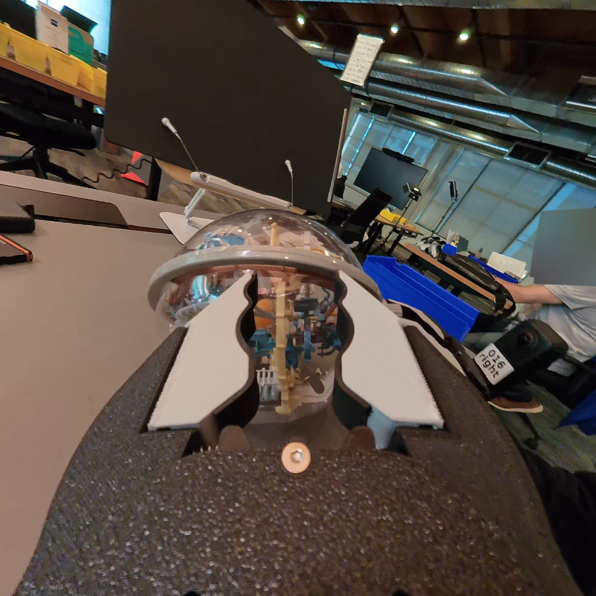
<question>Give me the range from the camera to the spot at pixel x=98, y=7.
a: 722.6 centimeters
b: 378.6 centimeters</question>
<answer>b</answer>
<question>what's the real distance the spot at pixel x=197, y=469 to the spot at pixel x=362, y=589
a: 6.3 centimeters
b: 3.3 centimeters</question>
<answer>b</answer>
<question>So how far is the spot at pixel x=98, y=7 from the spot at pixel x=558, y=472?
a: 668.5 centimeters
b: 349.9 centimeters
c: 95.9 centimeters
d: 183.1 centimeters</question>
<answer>a</answer>
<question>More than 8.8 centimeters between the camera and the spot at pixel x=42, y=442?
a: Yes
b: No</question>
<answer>a</answer>
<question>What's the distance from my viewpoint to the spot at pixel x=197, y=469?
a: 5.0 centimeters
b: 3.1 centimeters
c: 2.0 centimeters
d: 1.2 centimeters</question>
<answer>a</answer>
